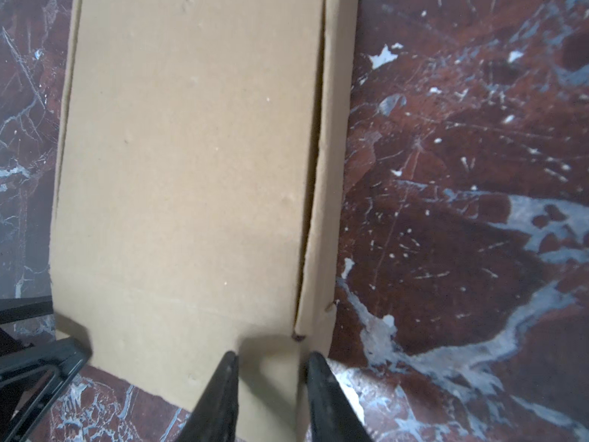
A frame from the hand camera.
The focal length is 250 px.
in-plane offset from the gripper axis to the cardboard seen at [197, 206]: 2.8 cm left, then 4.4 cm up.
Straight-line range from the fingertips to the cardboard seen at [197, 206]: 6.3 cm.
